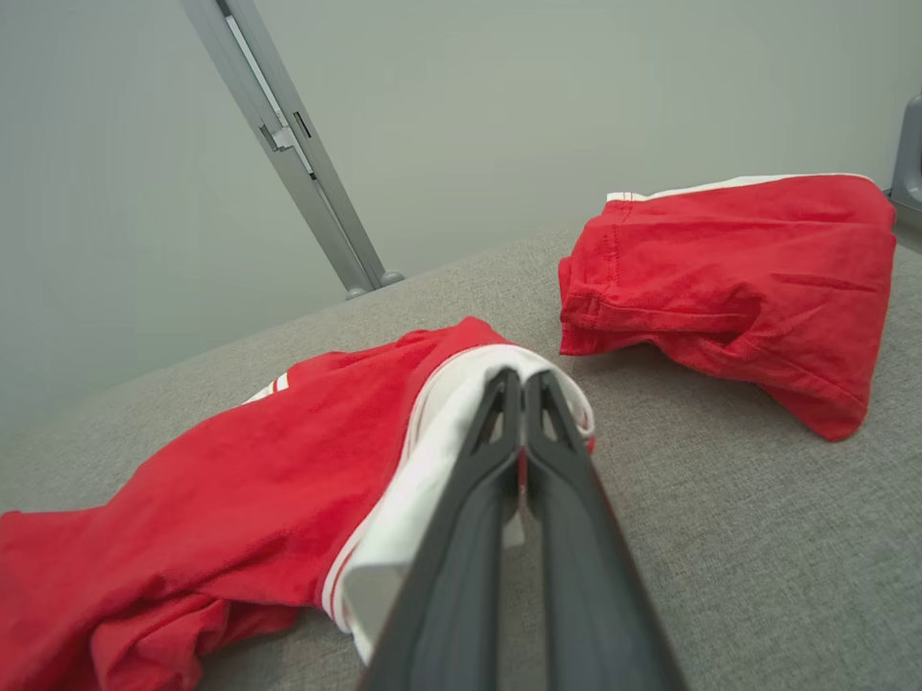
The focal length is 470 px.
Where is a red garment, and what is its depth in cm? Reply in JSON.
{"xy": [734, 274], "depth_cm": 18.6}
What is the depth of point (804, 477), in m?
0.19
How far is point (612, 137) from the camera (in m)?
0.66
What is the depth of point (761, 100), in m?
0.67
